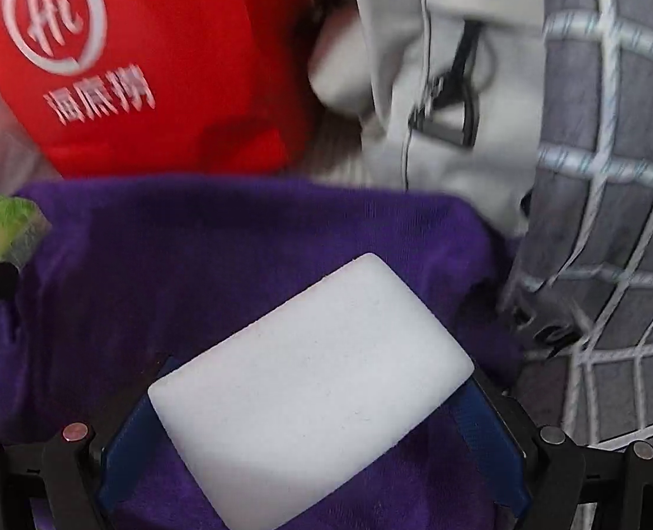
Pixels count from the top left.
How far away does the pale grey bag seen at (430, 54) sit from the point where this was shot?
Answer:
Roughly 14.3 centimetres.
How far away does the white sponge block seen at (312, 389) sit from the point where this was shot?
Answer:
Roughly 8.7 centimetres.
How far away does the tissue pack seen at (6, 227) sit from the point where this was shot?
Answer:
Roughly 13.7 centimetres.
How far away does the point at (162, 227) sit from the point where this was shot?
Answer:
Roughly 20.9 centimetres.
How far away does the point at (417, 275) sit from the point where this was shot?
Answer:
Roughly 16.3 centimetres.
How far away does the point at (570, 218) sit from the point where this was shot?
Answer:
Roughly 9.6 centimetres.
